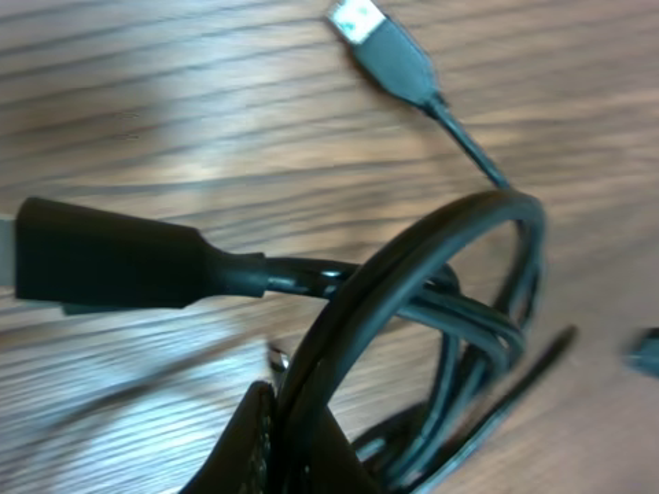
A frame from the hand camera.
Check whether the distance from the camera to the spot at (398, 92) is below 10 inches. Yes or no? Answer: Yes.
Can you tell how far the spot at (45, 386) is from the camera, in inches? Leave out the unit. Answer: 5.5
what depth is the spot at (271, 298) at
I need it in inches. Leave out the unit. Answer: 6.5
